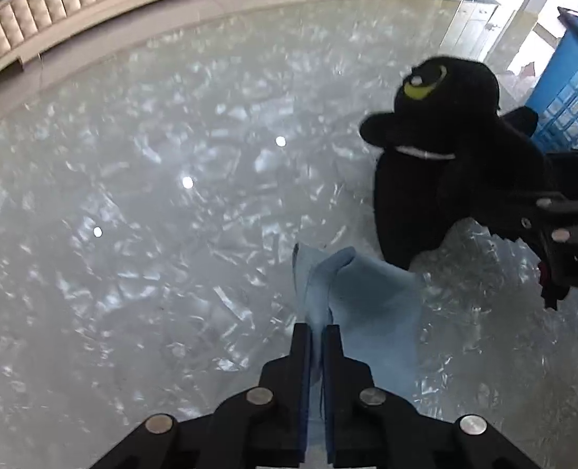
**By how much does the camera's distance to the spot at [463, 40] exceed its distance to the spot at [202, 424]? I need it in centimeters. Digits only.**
23.1

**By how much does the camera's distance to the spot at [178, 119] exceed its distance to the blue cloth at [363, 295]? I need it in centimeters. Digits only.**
6.5

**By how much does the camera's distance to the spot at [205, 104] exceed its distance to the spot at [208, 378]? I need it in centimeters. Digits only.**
7.2

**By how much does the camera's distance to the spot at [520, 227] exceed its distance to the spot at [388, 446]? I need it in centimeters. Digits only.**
5.8

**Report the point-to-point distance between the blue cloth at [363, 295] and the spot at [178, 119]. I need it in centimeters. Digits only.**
16.8

